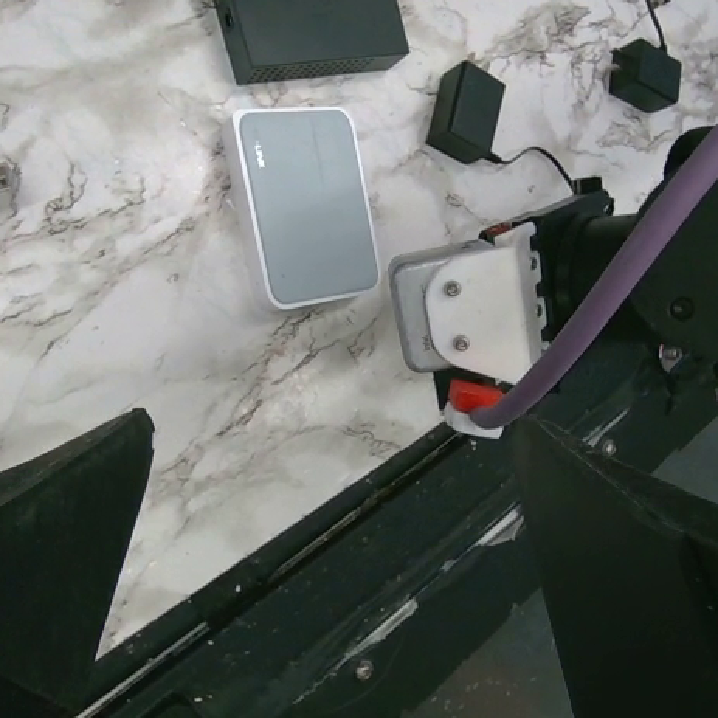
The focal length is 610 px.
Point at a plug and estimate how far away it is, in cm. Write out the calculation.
Location: (469, 98)
Edge pixels: (436, 105), (496, 119)
Size in the image = sqrt((496 - 436)^2 + (119 - 105)^2) = 62 px
Real size: about 3.9 cm
Depth = focal length * real size / size in the image = 610 * 3.9 / 62 = 38.4 cm
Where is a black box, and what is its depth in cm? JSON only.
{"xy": [293, 27], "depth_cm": 31.4}
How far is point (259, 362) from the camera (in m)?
0.331
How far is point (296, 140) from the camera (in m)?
0.318
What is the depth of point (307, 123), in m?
0.321
